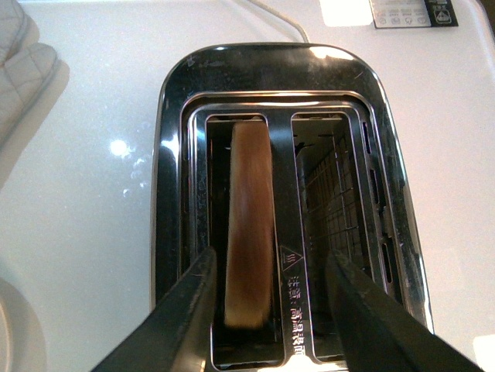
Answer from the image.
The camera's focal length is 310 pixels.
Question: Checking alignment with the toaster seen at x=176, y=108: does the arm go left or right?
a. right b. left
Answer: b. left

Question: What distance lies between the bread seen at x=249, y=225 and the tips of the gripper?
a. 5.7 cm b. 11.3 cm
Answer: a. 5.7 cm

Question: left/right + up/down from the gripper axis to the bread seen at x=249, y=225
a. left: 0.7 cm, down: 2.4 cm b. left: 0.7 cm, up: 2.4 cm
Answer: a. left: 0.7 cm, down: 2.4 cm

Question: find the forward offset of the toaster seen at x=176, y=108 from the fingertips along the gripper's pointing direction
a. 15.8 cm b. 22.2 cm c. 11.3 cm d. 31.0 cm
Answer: c. 11.3 cm

